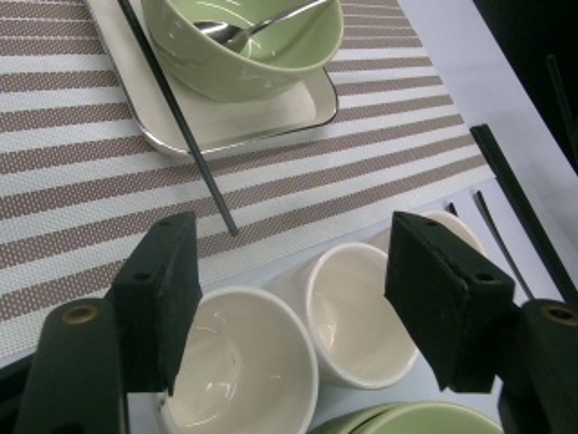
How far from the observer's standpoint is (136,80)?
22.7 cm

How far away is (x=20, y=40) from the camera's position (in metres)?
0.202

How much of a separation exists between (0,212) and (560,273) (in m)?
0.444

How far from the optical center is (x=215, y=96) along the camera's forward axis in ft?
0.754

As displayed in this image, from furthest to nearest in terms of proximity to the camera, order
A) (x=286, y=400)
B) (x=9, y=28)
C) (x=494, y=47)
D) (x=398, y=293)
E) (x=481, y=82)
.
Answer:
(x=494, y=47)
(x=481, y=82)
(x=9, y=28)
(x=286, y=400)
(x=398, y=293)

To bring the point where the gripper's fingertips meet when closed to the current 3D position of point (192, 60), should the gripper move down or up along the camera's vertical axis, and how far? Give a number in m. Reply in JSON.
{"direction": "up", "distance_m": 0.089}

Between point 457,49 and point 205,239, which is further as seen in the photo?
point 457,49

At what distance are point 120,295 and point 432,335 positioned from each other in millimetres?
64

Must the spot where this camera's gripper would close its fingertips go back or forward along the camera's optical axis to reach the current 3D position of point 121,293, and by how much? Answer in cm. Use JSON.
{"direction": "back", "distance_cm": 4.5}

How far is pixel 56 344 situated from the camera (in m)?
0.058

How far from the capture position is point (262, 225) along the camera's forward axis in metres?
0.242

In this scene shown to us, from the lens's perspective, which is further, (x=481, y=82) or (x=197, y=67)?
(x=481, y=82)

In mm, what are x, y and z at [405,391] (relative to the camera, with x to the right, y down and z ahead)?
(73, 110, 254)

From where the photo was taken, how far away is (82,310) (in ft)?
0.217

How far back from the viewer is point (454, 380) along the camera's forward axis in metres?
0.079

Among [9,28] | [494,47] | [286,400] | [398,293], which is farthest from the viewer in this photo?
[494,47]

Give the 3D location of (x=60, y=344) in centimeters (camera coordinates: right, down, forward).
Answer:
(-3.6, 2.0, 5.8)

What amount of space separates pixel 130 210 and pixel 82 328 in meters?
0.151

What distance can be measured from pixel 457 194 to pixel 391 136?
0.080 meters

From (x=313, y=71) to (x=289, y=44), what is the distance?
0.070 m

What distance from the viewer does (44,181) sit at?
0.607 feet

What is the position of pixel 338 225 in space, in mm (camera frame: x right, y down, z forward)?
(33, 6, 274)

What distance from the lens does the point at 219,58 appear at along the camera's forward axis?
0.190m

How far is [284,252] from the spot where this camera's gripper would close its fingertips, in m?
0.131

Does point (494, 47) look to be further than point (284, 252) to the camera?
Yes

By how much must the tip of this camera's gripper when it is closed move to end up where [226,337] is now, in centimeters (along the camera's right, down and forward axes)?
(-3.1, 5.3, 8.3)

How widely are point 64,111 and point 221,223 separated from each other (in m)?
0.105
